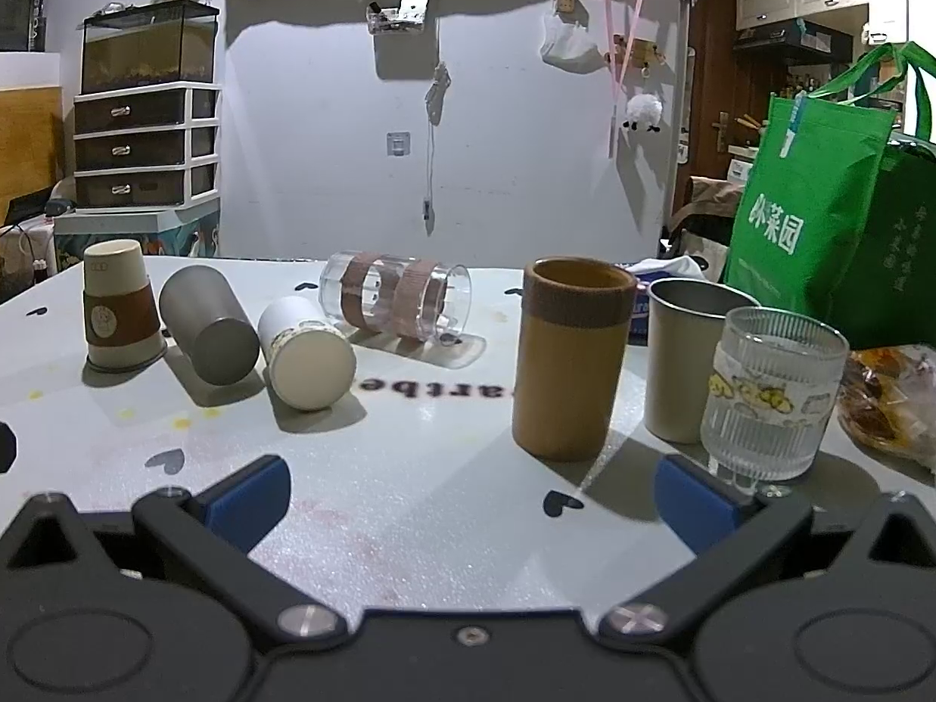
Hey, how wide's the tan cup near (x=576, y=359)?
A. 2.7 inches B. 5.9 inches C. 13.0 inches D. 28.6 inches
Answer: A.
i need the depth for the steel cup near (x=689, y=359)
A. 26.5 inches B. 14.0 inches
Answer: B.
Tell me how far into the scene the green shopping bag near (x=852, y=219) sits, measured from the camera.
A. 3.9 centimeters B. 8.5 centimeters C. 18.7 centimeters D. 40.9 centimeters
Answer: D.
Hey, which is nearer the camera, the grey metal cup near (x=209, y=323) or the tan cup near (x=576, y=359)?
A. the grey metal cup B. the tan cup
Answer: B.
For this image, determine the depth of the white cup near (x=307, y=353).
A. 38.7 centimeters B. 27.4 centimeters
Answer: A.
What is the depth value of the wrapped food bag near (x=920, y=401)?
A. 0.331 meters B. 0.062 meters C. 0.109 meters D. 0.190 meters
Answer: A.
